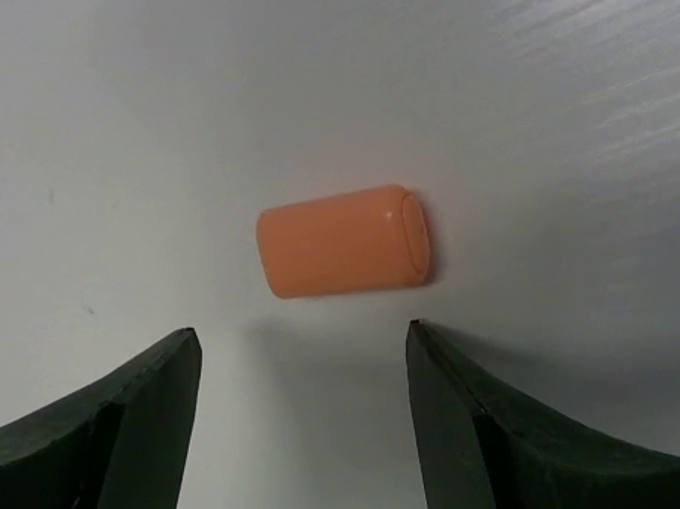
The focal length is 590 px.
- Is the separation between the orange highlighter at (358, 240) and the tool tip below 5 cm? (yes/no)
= Yes.
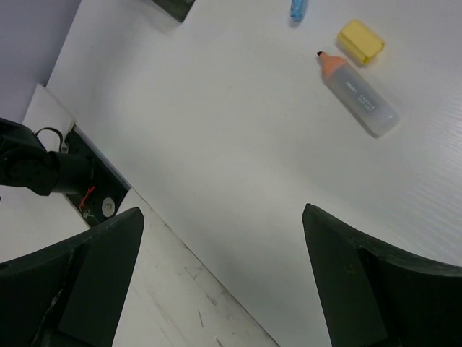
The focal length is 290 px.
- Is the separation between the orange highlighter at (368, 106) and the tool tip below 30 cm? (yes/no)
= Yes.
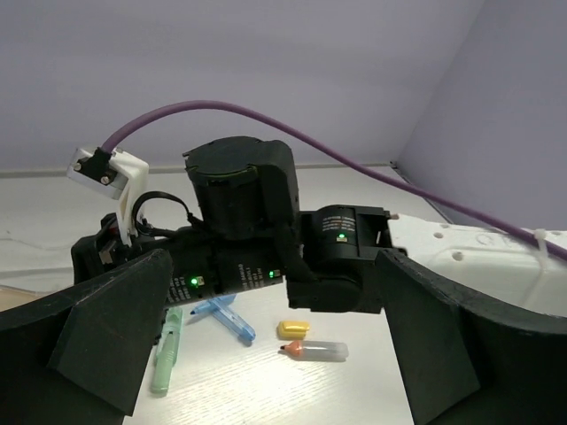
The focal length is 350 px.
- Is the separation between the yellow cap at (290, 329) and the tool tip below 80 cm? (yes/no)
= Yes.
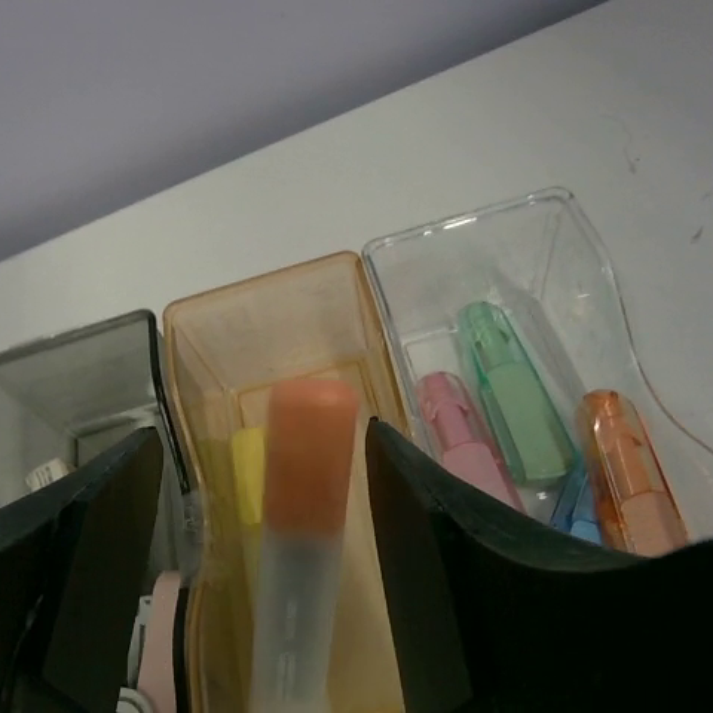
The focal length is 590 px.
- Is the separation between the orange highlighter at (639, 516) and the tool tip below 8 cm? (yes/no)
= No.
